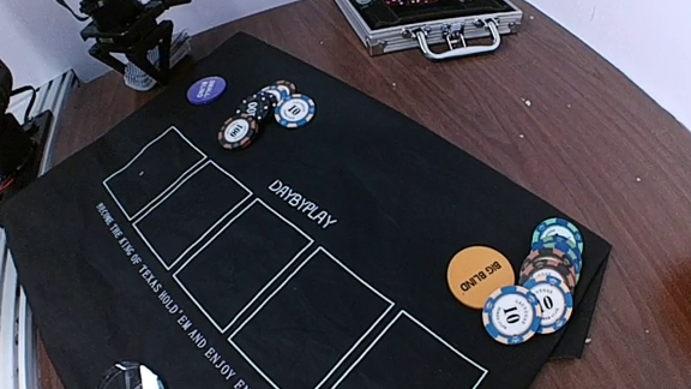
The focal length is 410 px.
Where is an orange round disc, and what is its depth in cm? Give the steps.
Position in the image: (478, 270)
Opposite edges: (461, 251), (491, 292)
Apparent size = √((491 - 461)² + (292 - 251)²) = 51 px
True size ≈ 3.7 cm
Distance = focal length · true size / apparent size = 410 · 3.7 / 51 = 29.7 cm
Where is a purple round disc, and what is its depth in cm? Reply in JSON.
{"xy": [206, 90], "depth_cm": 40.7}
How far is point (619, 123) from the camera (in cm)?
38.1
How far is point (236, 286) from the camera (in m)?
0.282
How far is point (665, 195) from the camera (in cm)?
32.7
